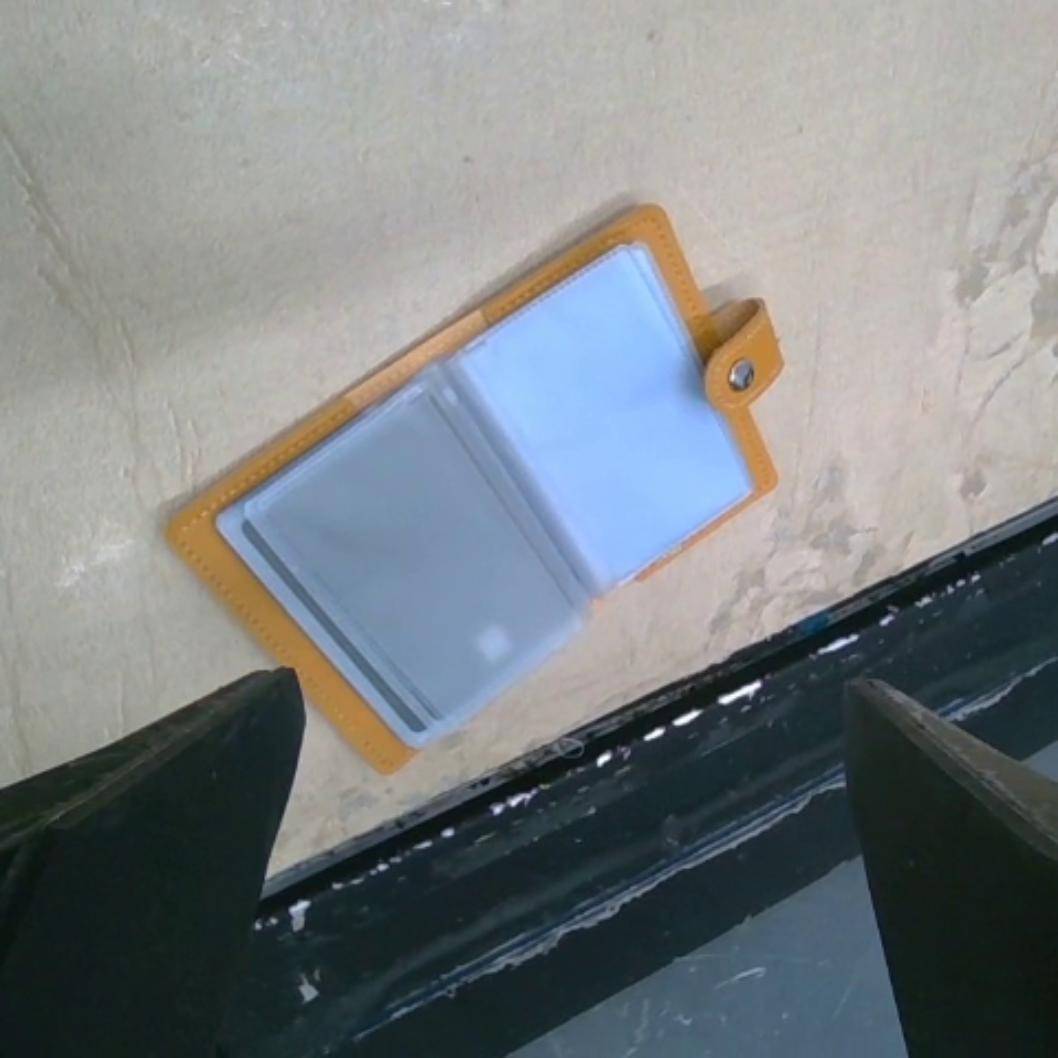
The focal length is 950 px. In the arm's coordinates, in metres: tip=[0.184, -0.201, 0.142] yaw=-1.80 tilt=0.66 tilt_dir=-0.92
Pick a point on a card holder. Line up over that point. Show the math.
Card holder: at (413, 545)
Where the gripper would land: (379, 482)
Gap right in the image ≈ 0.008 m
Gap up in the image ≈ -0.020 m
Image right, in the arm's axes = (cos(yaw), sin(yaw)) = (cos(-1.80), sin(-1.80)) = (-0.227, -0.974)
Image up, in the arm's axes = (-sin(yaw), cos(yaw)) = (0.974, -0.227)
Move = gap right × image right + gap up × image up = 0.008 × (-0.227, -0.974) + (-0.020) × (0.974, -0.227) = (-0.021, -0.003) m
Goal = tip + move = (0.184, -0.201) + (-0.021, -0.003) = (0.163, -0.204) m
Distance to move = √((-0.021)² + (-0.003)²) = 0.021 m
Already lined up (within 0.02 m)? 0.021 ≥ 0.02, so no
